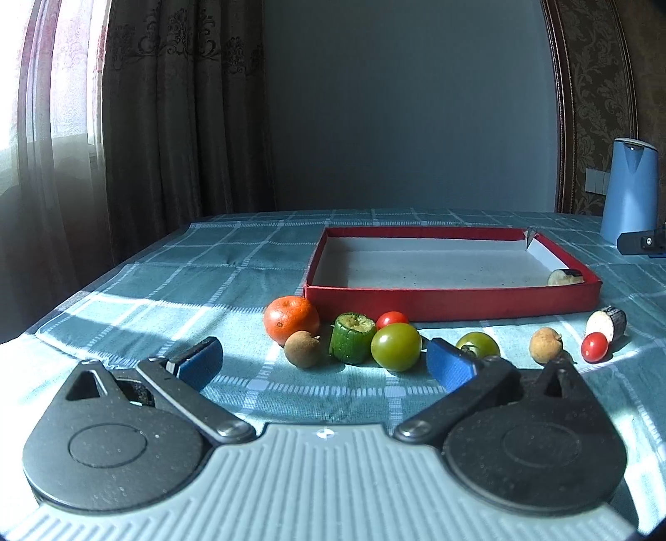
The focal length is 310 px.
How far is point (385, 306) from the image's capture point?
10.17 inches

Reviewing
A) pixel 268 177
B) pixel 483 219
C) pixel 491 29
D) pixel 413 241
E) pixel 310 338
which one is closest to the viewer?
pixel 310 338

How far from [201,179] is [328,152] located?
56.5 cm

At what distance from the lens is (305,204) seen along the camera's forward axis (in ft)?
4.624

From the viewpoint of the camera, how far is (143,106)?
717 millimetres

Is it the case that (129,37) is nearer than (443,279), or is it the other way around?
(443,279)

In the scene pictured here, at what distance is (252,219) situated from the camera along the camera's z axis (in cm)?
68.2

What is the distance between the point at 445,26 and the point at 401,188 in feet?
2.476

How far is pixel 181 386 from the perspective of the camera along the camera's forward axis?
79 millimetres

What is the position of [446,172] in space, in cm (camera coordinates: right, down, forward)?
(49.2, -37.3, 115.7)

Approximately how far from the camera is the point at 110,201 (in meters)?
0.666

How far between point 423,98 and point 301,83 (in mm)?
537

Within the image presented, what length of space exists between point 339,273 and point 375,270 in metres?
0.044

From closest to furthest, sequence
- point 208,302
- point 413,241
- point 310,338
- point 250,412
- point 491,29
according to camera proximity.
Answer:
point 250,412 < point 310,338 < point 208,302 < point 413,241 < point 491,29

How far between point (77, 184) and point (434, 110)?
4.135ft

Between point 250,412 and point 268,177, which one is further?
point 268,177

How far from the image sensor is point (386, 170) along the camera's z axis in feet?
4.073

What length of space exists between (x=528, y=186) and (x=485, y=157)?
213mm

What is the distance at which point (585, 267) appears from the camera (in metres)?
0.269

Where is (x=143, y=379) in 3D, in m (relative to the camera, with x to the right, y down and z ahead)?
(-0.057, 0.036, 0.081)

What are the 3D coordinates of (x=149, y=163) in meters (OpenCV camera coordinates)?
(-0.525, -0.302, 0.783)

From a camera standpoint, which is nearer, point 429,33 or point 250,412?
point 250,412

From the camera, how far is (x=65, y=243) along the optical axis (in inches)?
22.52
